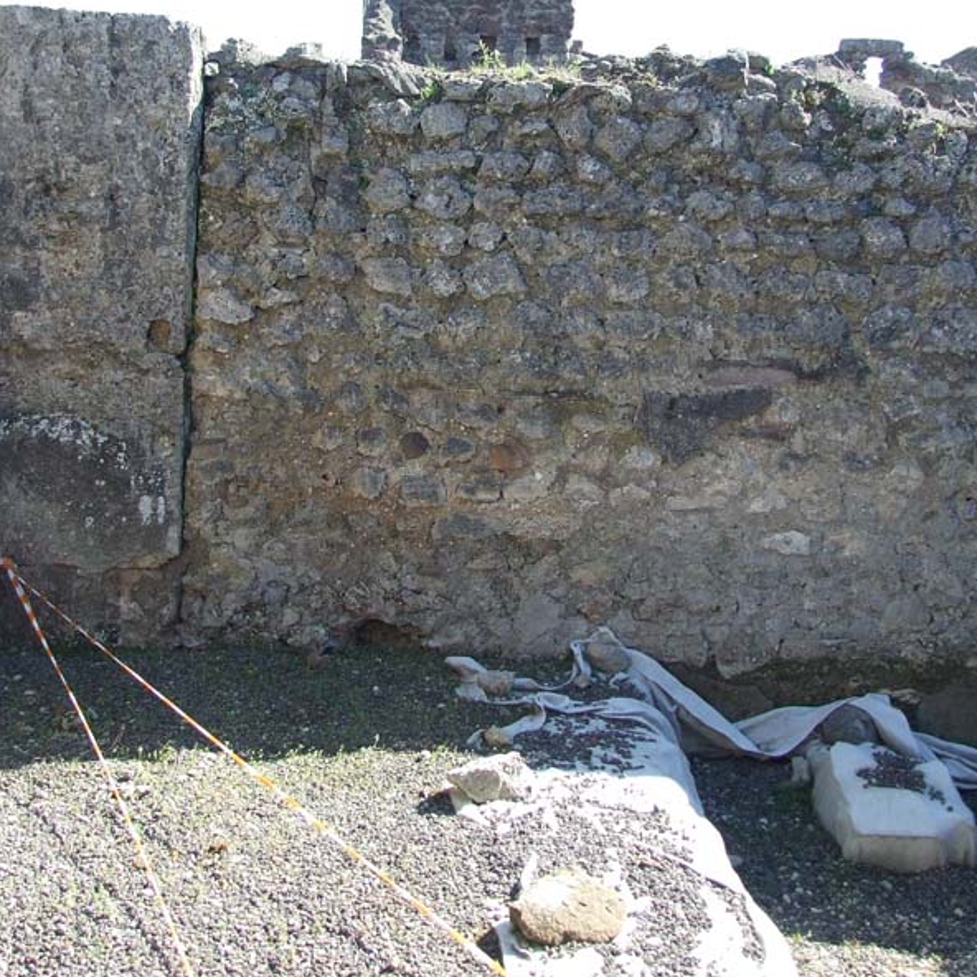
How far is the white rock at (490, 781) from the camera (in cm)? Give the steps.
Endpoints: (444, 784), (534, 775)
True span ≈ 24.2 cm
Span in pixels = √((534 - 444)² + (784 - 775)²) = 90 px
Focal length ≈ 1280 px
Distance from the camera = focal length × true span / span in pixels = 1280 × 24.2 / 90 = 344.2 cm
